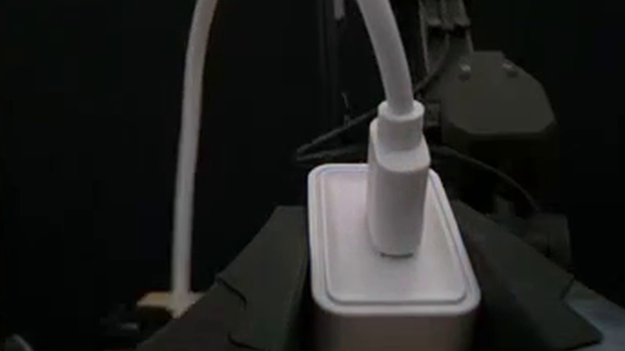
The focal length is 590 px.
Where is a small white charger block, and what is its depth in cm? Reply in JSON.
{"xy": [398, 302], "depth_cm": 7.9}
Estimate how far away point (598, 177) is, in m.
1.25
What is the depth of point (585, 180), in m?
1.25
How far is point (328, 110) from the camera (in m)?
1.23
